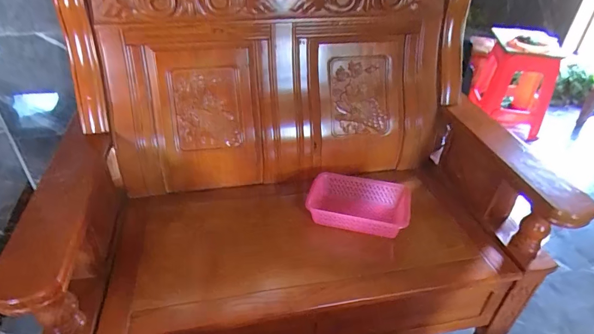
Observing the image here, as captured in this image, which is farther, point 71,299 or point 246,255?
point 246,255

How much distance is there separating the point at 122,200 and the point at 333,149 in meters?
0.693

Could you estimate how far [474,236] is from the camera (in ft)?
3.933

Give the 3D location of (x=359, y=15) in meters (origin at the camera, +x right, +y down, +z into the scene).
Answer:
(0.191, -0.462, 1.162)

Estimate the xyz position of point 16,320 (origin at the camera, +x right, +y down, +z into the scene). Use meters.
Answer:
(-0.879, 0.482, 1.173)

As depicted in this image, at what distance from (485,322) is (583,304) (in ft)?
1.720

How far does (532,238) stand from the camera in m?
1.085

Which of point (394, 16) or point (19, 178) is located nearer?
point (394, 16)

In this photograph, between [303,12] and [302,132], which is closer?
[303,12]

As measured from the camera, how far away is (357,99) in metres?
1.254

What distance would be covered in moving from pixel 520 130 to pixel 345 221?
1.667 metres

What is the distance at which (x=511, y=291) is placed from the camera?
3.656 ft

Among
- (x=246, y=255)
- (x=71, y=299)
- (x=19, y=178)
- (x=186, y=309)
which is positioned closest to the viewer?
(x=71, y=299)

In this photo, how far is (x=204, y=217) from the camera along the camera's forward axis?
1143 mm

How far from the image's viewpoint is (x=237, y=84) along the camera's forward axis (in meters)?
1.089

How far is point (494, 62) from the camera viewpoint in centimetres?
227.5

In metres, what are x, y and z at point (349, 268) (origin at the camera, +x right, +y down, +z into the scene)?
(0.143, 0.278, 1.047)

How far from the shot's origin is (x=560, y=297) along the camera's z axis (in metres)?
1.428

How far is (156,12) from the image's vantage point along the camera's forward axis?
91.9 cm

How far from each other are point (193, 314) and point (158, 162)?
0.496 meters

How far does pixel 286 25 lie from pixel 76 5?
1.876 feet

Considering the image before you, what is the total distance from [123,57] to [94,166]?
0.343 meters

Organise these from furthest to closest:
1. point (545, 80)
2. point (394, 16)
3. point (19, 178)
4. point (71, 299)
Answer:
point (545, 80)
point (19, 178)
point (394, 16)
point (71, 299)
